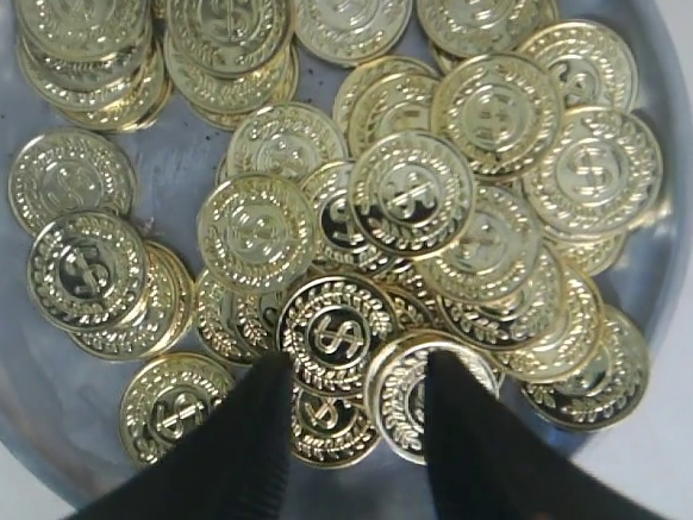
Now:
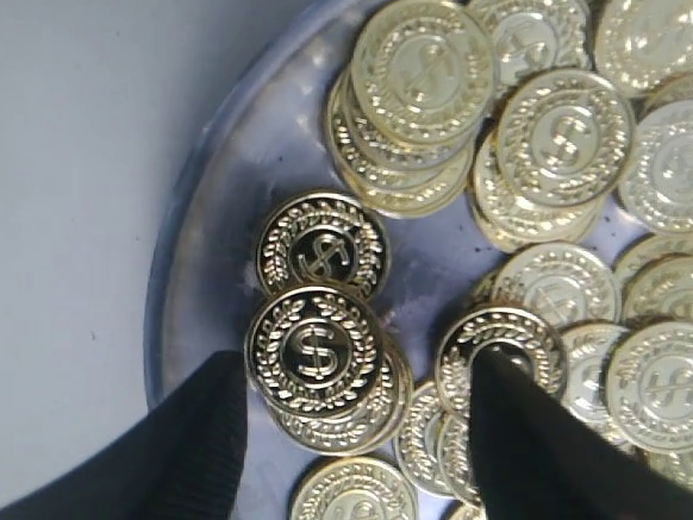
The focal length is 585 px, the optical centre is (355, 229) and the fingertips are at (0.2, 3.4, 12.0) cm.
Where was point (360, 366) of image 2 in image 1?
[128, 271]
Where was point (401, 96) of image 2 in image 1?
[67, 23]
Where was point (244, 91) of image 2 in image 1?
out of view
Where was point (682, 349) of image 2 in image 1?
[404, 155]
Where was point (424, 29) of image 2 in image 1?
out of view
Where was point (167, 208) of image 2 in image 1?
out of view
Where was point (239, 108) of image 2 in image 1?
out of view
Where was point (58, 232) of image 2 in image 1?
out of view
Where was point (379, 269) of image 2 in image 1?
[124, 182]
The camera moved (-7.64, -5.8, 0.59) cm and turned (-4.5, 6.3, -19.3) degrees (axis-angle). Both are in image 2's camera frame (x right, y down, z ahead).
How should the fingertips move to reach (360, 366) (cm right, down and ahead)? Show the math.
Match in image 1: (128, 271)
Lens distortion: small
With the camera's turn undone = (128, 271) rotated by (4.5, -6.3, 19.3) degrees = (57, 134)
Parallax in x = 57 - 360 = -303 px
Pixels from centre = 57 - 355 = -298 px
Depth = (focal length × move right - pixels from centre × move ahead) / parallax = (585 × (-7.64) - (-298) × 0.59) / (-303) = (-4469.4 - (-175.82)) / (-303) = -4293.58 / (-303) = 14.2 cm
Right of the camera = (x - centre x) × depth / focal length = (360 - 355) × 14.2 / 585 = 0.1 cm
Down from the camera = (y - centre y) × depth / focal length = (366 - 229) × 14.2 / 585 = 3.3 cm
From the fingertips = (right, down, depth) - fingertips = (0.1, 3.3, 14.2) - (0.2, 3.4, 12.0) = (-0.1, -0.1, 2.2) cm
Is that point where the fingertips would close? no
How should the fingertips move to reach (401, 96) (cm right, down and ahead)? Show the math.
Match in image 1: (67, 23)
Lens distortion: small
With the camera's turn undone = (67, 23) rotated by (4.5, -6.3, 19.3) degrees = (73, -148)
Parallax in x = 73 - 401 = -328 px
Pixels from centre = 73 - 355 = -282 px
Depth = (focal length × move right - pixels from centre × move ahead) / parallax = (585 × (-7.64) - (-282) × 0.59) / (-328) = (-4469.4 - (-166.38)) / (-328) = -4303.02 / (-328) = 13.1 cm
Right of the camera = (x - centre x) × depth / focal length = (401 - 355) × 13.1 / 585 = 1.0 cm
Down from the camera = (y - centre y) × depth / focal length = (96 - 229) × 13.1 / 585 = -3.0 cm
From the fingertips = (right, down, depth) - fingertips = (1.0, -3.0, 13.1) - (0.2, 3.4, 12.0) = (0.8, -6.4, 1.1) cm
Is that point where the fingertips would close? no
